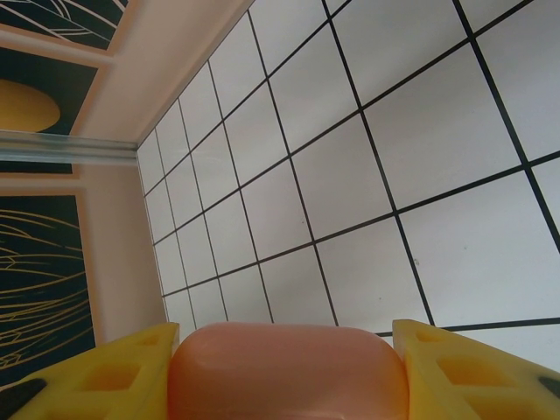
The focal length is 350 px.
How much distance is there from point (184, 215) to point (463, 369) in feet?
1.779

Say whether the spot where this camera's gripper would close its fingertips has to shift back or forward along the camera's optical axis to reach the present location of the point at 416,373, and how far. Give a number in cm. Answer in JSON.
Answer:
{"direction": "back", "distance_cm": 1.8}

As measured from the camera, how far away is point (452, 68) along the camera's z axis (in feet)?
0.843

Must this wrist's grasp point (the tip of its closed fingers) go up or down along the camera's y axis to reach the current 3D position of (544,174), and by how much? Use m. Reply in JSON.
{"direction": "up", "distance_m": 0.059}

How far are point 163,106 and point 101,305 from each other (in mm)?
386

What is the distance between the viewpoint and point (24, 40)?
43.4 cm

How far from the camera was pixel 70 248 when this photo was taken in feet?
2.099

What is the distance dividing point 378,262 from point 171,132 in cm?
42.9

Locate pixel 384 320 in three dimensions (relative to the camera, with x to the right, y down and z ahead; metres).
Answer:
(0.094, 0.096, 0.310)

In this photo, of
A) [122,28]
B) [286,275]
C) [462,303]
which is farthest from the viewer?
[122,28]

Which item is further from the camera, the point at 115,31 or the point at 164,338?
the point at 115,31

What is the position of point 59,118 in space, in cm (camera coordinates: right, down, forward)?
(-38.9, -16.8, 60.5)

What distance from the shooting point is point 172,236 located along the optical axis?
0.607 meters

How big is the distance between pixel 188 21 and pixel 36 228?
17.78 inches

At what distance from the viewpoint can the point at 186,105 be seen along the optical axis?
548 millimetres

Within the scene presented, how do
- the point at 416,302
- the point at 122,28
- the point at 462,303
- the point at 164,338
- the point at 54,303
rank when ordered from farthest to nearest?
1. the point at 54,303
2. the point at 122,28
3. the point at 416,302
4. the point at 462,303
5. the point at 164,338

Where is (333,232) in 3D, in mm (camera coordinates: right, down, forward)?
(54, 19, 348)

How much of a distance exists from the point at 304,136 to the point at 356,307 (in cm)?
18.3

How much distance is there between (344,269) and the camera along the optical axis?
34.1cm

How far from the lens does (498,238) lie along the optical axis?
24.1 cm

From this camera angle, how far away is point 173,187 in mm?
597

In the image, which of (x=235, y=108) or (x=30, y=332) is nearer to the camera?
(x=235, y=108)

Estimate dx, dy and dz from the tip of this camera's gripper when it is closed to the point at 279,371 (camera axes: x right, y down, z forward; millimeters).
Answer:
(-2, 2, -13)

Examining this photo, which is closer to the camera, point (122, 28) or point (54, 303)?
point (122, 28)

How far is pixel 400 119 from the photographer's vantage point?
0.290 meters

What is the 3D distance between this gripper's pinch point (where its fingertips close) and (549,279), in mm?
215

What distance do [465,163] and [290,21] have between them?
9.61 inches
